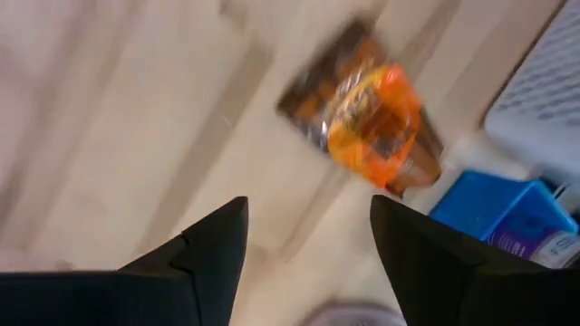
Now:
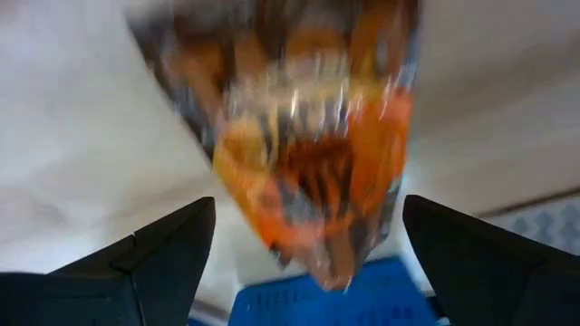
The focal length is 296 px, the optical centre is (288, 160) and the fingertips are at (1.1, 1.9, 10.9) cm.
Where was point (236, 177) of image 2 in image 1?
[346, 157]
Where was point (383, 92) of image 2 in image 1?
[387, 69]
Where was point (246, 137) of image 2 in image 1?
[338, 129]
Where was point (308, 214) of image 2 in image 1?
[396, 147]
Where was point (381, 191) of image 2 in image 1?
[416, 115]
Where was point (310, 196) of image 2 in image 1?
[387, 136]
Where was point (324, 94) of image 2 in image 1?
[361, 87]
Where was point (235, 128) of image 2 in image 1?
[331, 128]
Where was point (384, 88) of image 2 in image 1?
[385, 68]
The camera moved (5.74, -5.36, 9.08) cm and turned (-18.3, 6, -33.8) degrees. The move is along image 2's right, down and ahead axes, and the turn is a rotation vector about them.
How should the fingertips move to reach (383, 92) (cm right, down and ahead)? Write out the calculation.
Same point in image 1: (387, 69)
Lens distortion: small
Corrected for the turn = (387, 69) rotated by (18.3, -6, 33.8) degrees = (430, 36)
Parallax in y = 36 - 92 = -56 px
Pixels from centre = 36 - 160 = -124 px
Depth = (focal length * move down - pixels from centre * move ahead) / parallax = (296 * (-5.36) - (-124) * 9.08) / (-56) = (-1586.56 - (-1125.92)) / (-56) = -460.64 / (-56) = 8.2 cm
Right of the camera = (x - centre x) * depth / focal length = (383 - 288) * 8.2 / 296 = 2.6 cm
Down from the camera = (y - centre y) * depth / focal length = (92 - 160) * 8.2 / 296 = -1.9 cm
From the fingertips = (right, down, depth) - fingertips = (2.6, -1.9, 8.2) - (1.1, 1.9, 10.9) = (1.5, -3.8, -2.7) cm
If I closed now, would that point be between the fingertips? no
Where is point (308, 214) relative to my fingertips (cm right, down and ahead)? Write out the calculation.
Same point in image 1: (396, 147)
Lens distortion: small
Corrected for the turn = (396, 147) rotated by (18.3, -6, 33.8) degrees = (383, 111)
Parallax in y = 111 - 214 = -103 px
Pixels from centre = 111 - 160 = -49 px
Depth = (focal length * move down - pixels from centre * move ahead) / parallax = (296 * (-5.36) - (-49) * 9.08) / (-103) = (-1586.56 - (-444.92)) / (-103) = -1141.64 / (-103) = 11.1 cm
Right of the camera = (x - centre x) * depth / focal length = (308 - 288) * 11.1 / 296 = 0.8 cm
Down from the camera = (y - centre y) * depth / focal length = (214 - 160) * 11.1 / 296 = 2.0 cm
From the fingertips = (right, down, depth) - fingertips = (0.8, 2.0, 11.1) - (1.1, 1.9, 10.9) = (-0.3, 0.1, 0.2) cm
If I closed now, would that point be between the fingertips? yes
